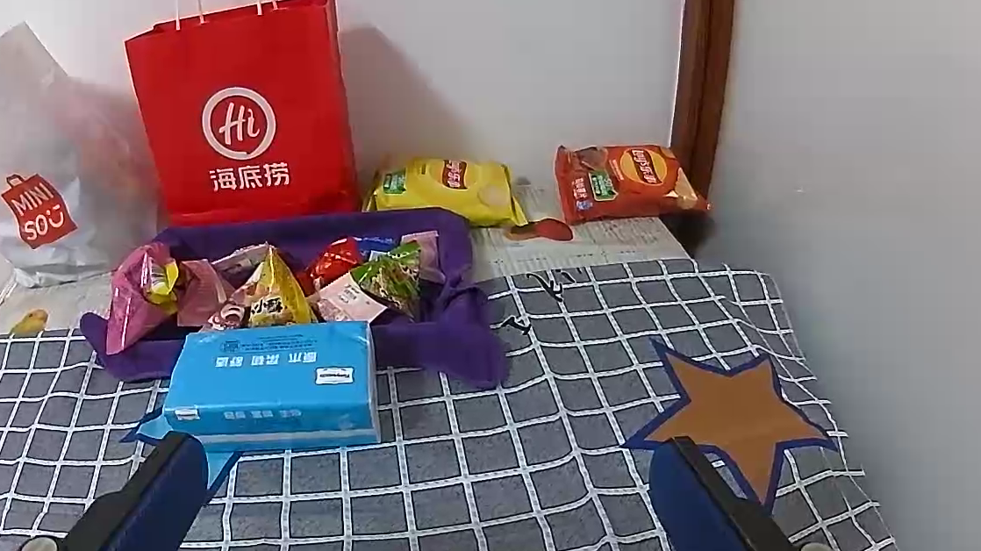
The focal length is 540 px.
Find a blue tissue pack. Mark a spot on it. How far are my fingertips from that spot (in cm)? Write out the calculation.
Where the fingertips would meet: at (434, 435), depth ≈ 12.9 cm
Blue tissue pack: at (279, 387), depth ≈ 36.6 cm
Forward = object depth - fingertip depth = 36.6 - 12.9 = 23.7 cm
Right of the fingertips ≈ -10.7 cm
Down from the fingertips ≈ 3.4 cm
Straight-line distance = √(forward² + right² + down²) = √(23.7² + (-10.7)² + 3.4²) = 26.2 cm
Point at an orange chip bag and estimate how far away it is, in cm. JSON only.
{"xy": [624, 182], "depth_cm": 64.7}
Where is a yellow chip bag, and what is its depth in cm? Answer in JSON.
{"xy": [446, 189], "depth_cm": 63.4}
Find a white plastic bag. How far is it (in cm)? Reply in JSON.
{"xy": [25, 164], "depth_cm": 47.0}
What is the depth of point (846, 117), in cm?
40.6
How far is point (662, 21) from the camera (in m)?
0.627
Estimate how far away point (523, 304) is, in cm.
50.6
